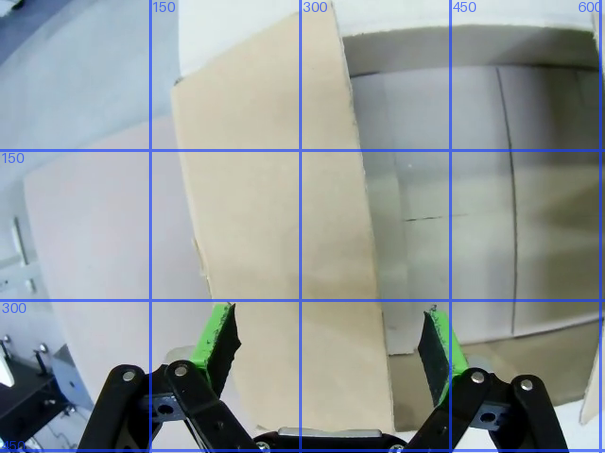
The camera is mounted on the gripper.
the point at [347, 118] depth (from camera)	12.1 centimeters
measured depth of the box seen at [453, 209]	26.3 centimeters
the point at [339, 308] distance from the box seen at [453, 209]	16.8 centimeters
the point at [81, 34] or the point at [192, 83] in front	the point at [192, 83]
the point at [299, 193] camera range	14.4 centimeters
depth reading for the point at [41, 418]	145.8 centimeters
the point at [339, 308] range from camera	14.6 centimeters
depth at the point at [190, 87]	17.7 centimeters
